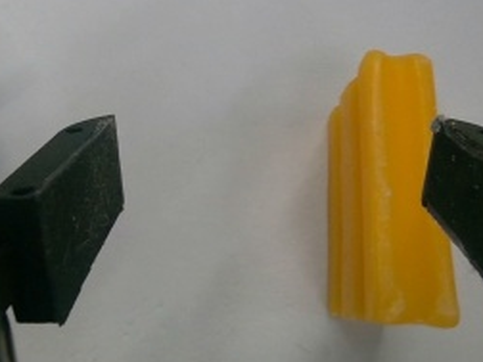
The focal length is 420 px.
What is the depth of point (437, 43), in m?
0.259
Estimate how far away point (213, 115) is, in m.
0.234
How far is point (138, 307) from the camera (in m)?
0.197
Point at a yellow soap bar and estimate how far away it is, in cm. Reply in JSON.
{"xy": [391, 286], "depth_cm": 14.3}
